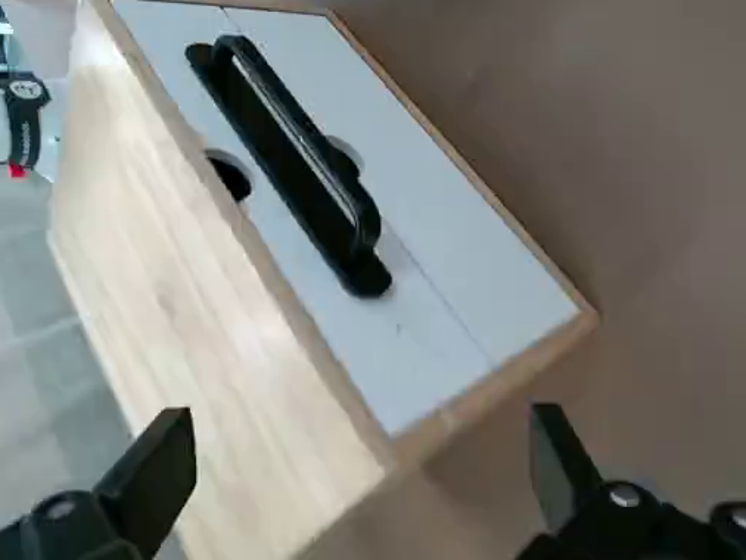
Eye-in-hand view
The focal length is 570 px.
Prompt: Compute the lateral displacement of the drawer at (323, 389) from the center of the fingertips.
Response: 1 inch to the left

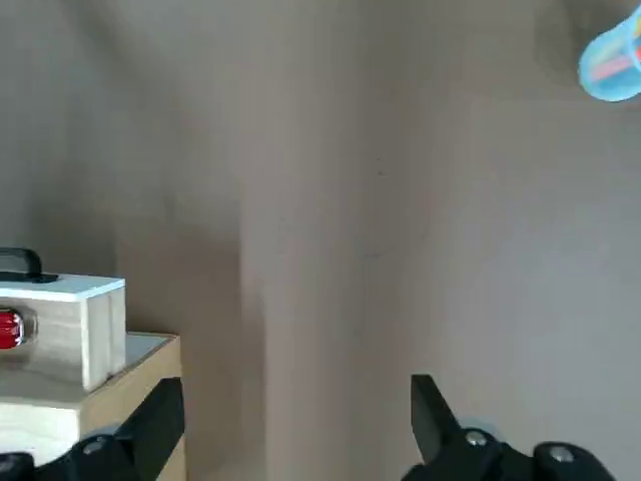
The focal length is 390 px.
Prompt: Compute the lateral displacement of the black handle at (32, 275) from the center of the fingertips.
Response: 13 inches to the left

